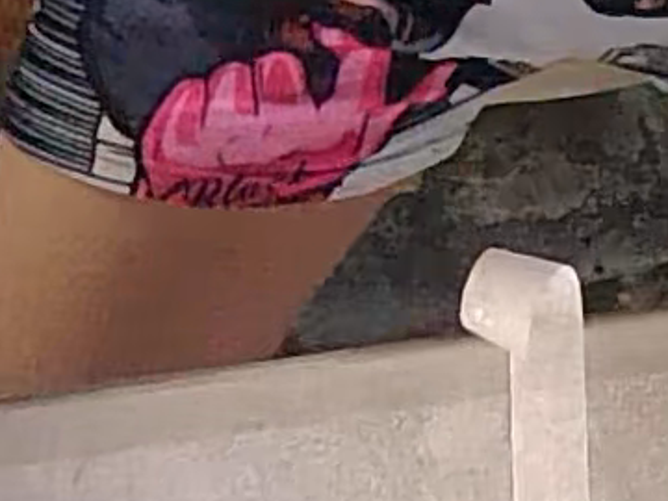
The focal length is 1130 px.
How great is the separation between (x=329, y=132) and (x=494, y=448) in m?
0.266

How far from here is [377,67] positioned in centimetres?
50.5

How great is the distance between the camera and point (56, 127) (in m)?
0.522

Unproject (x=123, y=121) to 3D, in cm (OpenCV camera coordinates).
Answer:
(-8.7, -5.6, 50.0)

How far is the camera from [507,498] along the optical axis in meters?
0.272

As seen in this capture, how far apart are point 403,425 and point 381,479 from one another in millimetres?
13

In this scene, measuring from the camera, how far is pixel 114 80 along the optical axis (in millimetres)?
499

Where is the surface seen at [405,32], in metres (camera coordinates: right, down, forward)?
(0.031, -0.096, 0.495)

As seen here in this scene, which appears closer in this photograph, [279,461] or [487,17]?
[279,461]

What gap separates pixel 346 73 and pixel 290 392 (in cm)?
24.6

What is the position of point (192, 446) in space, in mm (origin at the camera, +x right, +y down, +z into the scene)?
(-32, 46, 285)

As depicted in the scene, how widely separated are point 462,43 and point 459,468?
27.4cm

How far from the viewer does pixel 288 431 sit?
0.282 meters

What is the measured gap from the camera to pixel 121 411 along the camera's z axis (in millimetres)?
291

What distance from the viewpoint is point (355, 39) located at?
49.5cm

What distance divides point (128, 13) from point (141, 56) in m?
0.019

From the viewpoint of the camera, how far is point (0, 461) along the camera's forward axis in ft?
0.972

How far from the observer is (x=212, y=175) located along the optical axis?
1.662 feet

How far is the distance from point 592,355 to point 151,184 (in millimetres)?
274
